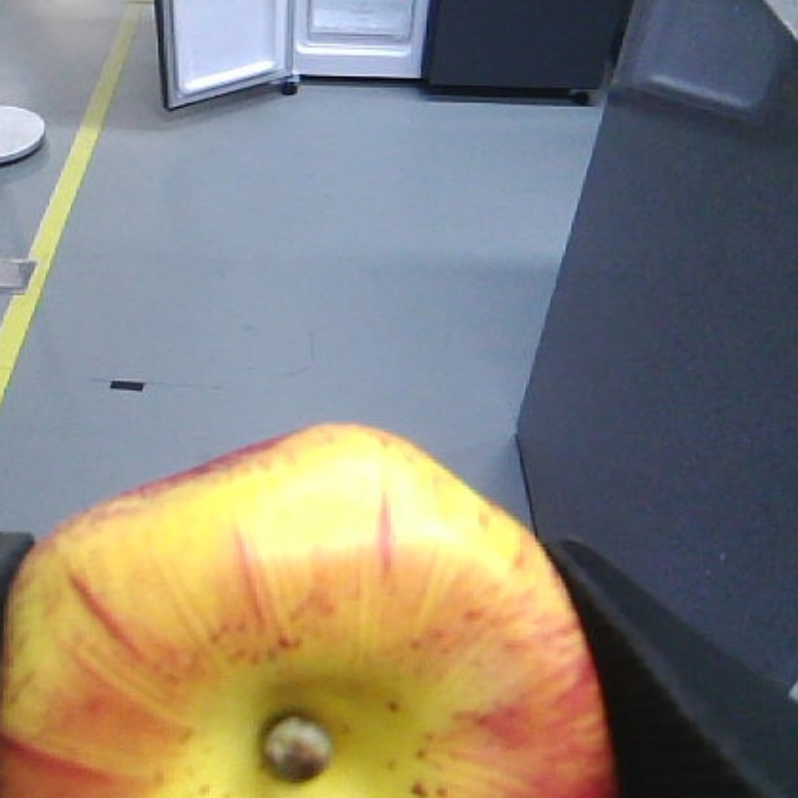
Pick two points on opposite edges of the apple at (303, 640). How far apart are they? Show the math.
Physical size ≈ 5.7 cm
Opposite edges: (4, 640), (585, 640)
Size in pixels = 585 - 4 = 581 px
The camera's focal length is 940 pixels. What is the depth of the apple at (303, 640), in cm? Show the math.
Distance = focal length * physical size / size in pixels = 940 * 5.7 / 581 = 9.2 cm
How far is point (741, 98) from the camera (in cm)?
86.1
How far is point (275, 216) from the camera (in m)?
2.173
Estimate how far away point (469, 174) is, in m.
2.318
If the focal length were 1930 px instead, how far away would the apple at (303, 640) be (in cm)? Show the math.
Distance = focal length * physical size / size in pixels = 1930 * 5.7 / 581 = 18.9 cm
